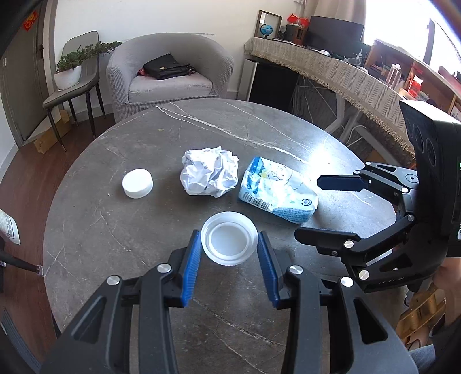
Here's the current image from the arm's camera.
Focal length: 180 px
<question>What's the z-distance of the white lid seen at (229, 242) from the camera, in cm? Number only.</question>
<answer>12.5</answer>
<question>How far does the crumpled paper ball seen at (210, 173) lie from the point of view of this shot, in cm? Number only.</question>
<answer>14.4</answer>
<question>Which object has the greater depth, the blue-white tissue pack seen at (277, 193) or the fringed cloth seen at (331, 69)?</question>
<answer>fringed cloth</answer>
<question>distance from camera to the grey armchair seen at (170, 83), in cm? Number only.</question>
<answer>80.4</answer>
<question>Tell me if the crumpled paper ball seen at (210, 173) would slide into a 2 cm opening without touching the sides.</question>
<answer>nope</answer>
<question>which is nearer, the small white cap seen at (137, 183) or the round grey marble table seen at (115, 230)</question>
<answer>round grey marble table</answer>
